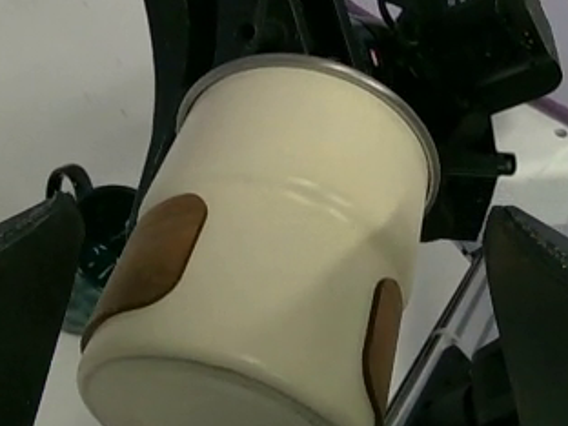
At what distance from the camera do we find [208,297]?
0.458 feet

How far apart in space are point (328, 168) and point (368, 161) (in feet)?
0.040

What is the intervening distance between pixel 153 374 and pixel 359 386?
0.040m

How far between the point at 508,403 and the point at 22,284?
0.537 meters

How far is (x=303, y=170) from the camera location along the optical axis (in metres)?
0.158

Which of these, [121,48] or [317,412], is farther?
[121,48]

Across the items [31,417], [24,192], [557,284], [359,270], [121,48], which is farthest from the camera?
[121,48]

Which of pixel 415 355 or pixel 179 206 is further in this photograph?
pixel 415 355

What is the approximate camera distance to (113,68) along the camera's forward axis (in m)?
0.691

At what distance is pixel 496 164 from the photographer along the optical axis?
1.141 feet

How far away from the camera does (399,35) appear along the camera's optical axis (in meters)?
0.312

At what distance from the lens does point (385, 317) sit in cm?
15.7

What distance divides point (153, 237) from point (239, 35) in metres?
0.102

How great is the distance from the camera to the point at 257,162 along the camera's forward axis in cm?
15.9

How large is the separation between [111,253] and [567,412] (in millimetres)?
479

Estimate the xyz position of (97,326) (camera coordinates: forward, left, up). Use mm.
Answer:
(149, 38, -23)

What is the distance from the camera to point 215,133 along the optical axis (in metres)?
0.170

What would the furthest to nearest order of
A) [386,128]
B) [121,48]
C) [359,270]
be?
[121,48] > [386,128] > [359,270]

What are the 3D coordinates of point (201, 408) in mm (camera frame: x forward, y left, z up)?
(147, 16, -39)

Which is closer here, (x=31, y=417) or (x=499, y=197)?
(x=31, y=417)

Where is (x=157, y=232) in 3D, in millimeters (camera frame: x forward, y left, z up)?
(154, 27, -4)

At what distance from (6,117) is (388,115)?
499 millimetres

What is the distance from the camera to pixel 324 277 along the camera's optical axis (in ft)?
0.484
